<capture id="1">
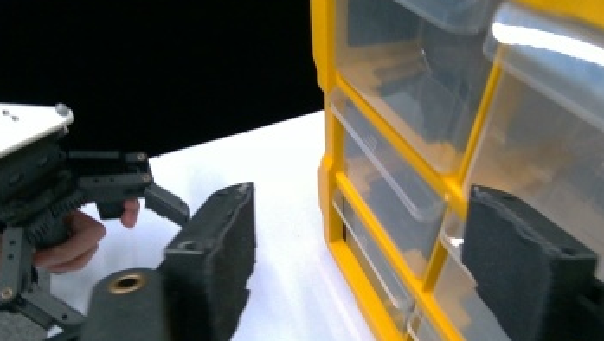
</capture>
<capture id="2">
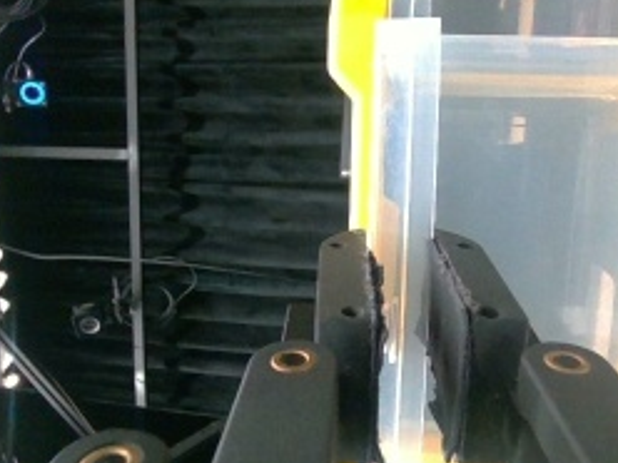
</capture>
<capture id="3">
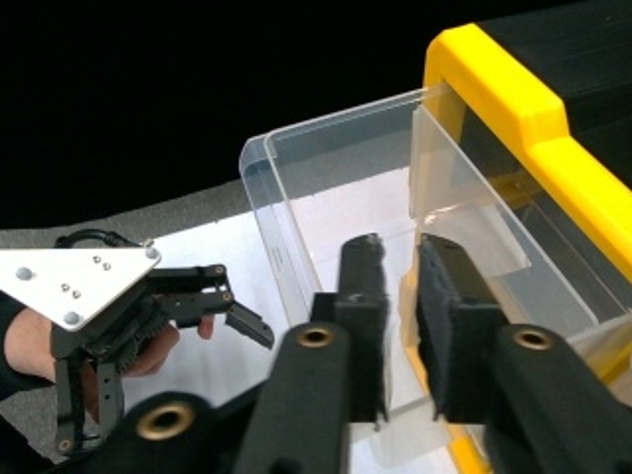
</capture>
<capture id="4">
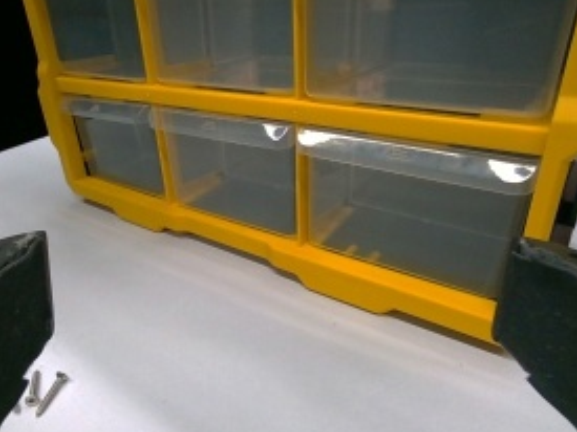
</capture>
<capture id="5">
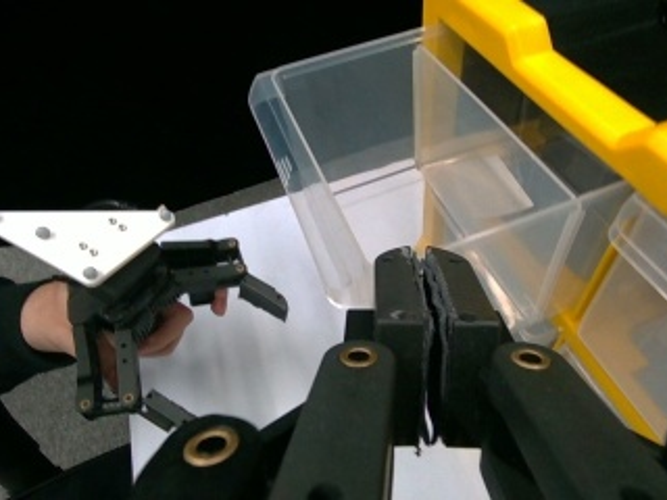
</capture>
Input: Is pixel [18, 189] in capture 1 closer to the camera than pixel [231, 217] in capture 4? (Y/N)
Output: Y.
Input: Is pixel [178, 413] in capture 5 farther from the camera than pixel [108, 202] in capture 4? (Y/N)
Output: N.
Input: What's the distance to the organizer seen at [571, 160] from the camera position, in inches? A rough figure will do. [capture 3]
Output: 5 in.
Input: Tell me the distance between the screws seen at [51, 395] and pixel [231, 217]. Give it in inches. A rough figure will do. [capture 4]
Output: 6 in.
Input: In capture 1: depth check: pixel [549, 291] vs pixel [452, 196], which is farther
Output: Pixel [452, 196].
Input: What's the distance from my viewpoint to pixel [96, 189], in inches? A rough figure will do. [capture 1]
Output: 11 in.
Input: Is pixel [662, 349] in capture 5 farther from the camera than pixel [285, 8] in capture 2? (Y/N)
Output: N.
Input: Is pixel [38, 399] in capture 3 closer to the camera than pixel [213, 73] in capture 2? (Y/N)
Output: Y.
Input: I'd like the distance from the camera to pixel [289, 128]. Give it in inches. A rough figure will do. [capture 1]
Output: 22 in.
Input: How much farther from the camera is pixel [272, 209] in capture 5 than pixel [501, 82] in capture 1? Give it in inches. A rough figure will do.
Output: 17 in.
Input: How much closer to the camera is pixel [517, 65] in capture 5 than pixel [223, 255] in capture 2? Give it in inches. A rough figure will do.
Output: 78 in.
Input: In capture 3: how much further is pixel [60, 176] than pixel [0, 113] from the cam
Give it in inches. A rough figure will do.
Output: 6 in.
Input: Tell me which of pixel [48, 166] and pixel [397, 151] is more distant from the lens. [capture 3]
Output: Pixel [48, 166].
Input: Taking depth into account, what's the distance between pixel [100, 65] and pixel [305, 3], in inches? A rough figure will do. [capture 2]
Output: 33 in.
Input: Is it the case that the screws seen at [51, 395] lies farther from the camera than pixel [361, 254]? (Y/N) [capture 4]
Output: N.
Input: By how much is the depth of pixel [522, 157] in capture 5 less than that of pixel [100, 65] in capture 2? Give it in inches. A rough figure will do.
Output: 80 in.
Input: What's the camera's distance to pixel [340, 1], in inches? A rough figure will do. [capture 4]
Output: 9 in.
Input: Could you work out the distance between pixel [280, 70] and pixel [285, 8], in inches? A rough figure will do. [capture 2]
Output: 9 in.
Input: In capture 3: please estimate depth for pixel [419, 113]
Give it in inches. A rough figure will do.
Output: 7 in.
